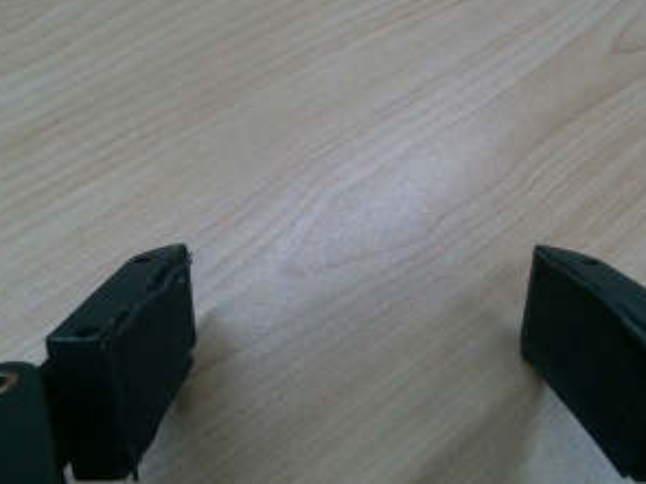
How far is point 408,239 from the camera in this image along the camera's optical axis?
0.118 meters

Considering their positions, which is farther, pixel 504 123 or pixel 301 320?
pixel 504 123

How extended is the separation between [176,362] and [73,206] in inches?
2.49

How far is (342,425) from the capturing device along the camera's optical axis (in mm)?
96

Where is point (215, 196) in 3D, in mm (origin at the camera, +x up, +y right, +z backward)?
(12, -28, -124)

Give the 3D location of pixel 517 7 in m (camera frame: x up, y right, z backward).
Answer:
(0.081, 0.067, -0.165)

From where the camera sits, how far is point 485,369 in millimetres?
103

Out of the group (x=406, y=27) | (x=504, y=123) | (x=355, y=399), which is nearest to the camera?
(x=355, y=399)

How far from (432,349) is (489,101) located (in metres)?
0.080

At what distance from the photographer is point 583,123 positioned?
0.139 metres

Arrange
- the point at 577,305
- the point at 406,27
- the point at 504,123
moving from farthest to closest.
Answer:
the point at 406,27
the point at 504,123
the point at 577,305

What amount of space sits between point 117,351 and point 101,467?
0.018 metres

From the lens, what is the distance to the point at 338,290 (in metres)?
0.111

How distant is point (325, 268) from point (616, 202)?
3.11 inches

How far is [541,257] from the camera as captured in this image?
0.086 meters

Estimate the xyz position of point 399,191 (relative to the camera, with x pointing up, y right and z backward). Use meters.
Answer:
(0.013, 0.020, -0.125)

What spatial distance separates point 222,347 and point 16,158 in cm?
8.1

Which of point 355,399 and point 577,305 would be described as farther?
point 355,399

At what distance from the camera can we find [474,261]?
0.116 m

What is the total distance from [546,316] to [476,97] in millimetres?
81

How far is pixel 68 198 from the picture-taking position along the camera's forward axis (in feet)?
0.401

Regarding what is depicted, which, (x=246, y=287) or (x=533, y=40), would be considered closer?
(x=246, y=287)

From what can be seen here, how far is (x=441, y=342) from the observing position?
10.6 centimetres
